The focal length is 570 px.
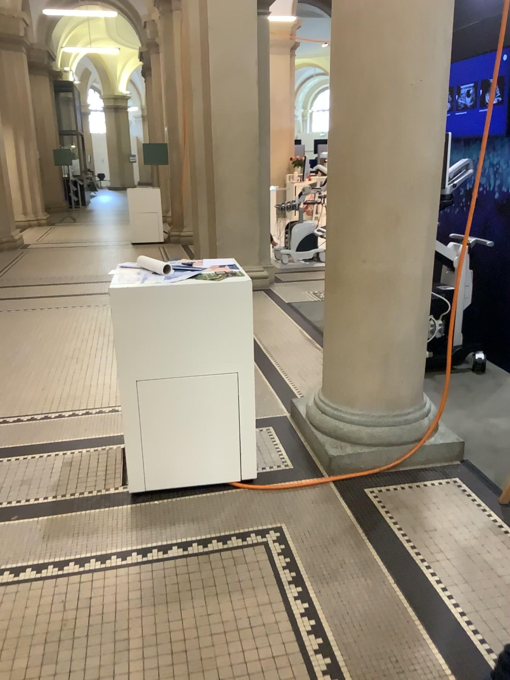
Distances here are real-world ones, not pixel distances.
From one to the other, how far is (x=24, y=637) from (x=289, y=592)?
907 millimetres

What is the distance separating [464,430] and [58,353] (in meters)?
3.10

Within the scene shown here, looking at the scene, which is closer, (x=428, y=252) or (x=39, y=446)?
(x=428, y=252)

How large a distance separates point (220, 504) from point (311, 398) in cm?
80

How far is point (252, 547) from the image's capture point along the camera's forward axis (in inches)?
89.6

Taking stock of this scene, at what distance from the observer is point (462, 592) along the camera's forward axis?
2023 millimetres

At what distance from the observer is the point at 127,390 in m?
2.47

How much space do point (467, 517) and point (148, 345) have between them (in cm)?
156

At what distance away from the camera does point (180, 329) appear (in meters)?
2.44

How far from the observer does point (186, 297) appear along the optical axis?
2404 millimetres

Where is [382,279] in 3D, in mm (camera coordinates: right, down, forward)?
(588, -275, 2637)

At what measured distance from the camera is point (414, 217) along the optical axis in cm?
259

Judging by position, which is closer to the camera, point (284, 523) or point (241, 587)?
point (241, 587)

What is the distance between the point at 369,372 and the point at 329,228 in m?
0.73

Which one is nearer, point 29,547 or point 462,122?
point 29,547

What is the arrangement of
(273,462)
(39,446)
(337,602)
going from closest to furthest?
(337,602), (273,462), (39,446)

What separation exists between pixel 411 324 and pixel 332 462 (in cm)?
79

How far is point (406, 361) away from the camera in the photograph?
2.81m

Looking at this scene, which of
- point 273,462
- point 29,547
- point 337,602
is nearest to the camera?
point 337,602

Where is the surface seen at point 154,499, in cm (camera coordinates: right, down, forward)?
(-47, 74, 260)

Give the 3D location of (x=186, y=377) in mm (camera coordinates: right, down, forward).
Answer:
(-310, 173, 2506)

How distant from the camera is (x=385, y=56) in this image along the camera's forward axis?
2371mm

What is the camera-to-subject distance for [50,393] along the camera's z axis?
3846 mm
